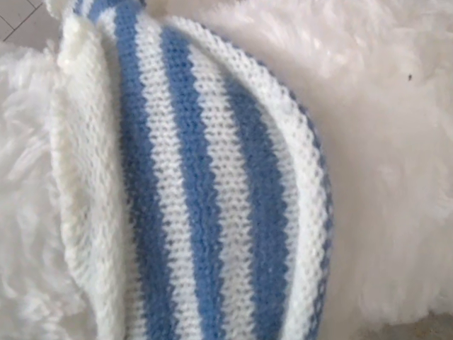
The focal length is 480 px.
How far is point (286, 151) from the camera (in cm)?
10.5
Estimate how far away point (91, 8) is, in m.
0.129
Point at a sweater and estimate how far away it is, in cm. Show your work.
Location: (204, 244)
Endpoints: (64, 241), (330, 210)
Apparent size = sqrt((330 - 64)**2 + (241 - 210)**2) = 268 px
True size ~ 5.5 cm
Distance from the camera = focal length * true size / apparent size = 480 * 5.5 / 268 = 9.9 cm
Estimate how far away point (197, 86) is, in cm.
10.4
